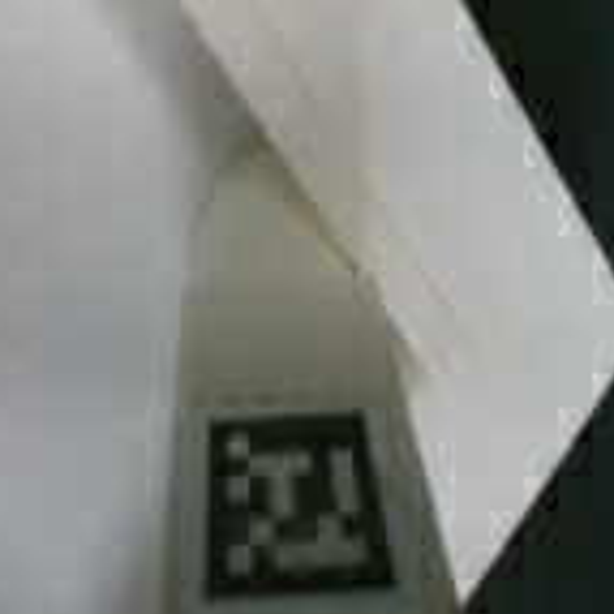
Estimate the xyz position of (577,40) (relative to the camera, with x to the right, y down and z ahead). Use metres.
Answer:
(0.052, -0.029, 0.137)

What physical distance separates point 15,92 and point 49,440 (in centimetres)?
4.4

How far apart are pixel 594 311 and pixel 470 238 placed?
0.02 metres

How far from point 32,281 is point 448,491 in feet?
0.28

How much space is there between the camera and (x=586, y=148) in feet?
0.47

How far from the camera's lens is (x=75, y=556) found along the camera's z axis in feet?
0.50

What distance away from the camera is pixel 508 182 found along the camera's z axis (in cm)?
11.3

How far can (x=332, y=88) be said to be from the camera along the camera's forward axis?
4.15 inches

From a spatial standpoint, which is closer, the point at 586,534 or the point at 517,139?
the point at 517,139

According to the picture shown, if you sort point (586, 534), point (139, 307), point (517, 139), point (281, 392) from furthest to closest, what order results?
1. point (586, 534)
2. point (139, 307)
3. point (517, 139)
4. point (281, 392)

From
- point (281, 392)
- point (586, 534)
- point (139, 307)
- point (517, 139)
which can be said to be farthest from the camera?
point (586, 534)

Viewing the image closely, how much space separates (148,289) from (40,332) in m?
0.02

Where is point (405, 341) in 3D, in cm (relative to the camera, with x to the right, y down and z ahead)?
(1.7, 0.3, 11.9)

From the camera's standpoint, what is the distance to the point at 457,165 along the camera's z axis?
0.11 meters

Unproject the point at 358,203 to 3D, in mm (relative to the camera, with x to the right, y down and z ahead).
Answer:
(8, -9, 111)

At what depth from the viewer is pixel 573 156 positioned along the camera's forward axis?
0.14 metres

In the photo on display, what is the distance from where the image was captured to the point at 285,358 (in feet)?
0.28

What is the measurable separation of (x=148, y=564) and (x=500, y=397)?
3.22 inches

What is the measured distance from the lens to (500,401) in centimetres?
12.3

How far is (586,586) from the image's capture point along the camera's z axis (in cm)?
17.2

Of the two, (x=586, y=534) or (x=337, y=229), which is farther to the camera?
(x=586, y=534)

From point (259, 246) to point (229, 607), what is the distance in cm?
5.4
